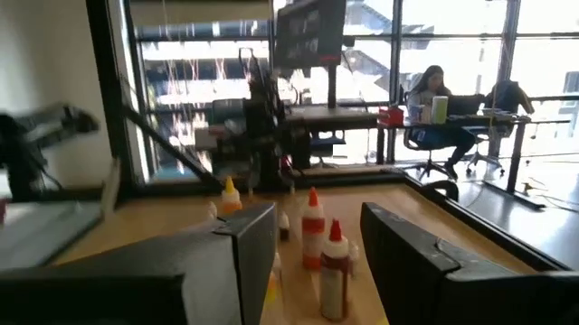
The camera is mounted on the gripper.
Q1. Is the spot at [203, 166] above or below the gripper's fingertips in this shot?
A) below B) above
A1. B)

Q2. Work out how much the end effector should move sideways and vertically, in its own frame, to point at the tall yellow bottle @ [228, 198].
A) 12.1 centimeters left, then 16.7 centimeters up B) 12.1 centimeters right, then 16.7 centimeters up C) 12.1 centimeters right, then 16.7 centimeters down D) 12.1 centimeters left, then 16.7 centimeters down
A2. D)

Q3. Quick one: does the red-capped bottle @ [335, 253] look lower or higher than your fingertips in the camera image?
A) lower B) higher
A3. A)

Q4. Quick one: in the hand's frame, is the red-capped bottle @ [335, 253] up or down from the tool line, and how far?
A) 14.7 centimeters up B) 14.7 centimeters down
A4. B)

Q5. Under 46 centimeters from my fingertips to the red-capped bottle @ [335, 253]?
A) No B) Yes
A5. B)

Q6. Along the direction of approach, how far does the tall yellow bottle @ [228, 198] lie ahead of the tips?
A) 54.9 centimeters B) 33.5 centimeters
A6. B)

